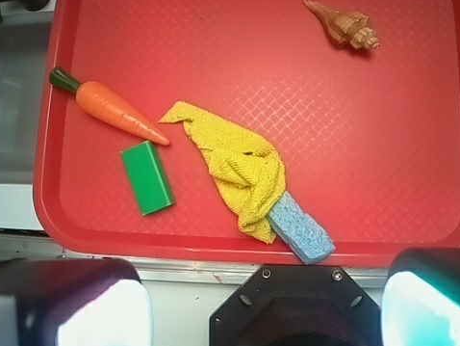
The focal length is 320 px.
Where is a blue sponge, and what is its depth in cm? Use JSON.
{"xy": [300, 229], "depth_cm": 24.8}
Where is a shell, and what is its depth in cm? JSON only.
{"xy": [344, 24], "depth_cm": 27.5}
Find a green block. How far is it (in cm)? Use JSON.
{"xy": [147, 178], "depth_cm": 26.9}
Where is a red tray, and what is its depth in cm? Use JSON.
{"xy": [395, 179], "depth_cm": 28.4}
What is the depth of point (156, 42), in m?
0.299
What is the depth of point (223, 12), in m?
0.301
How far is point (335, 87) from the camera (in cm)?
29.2
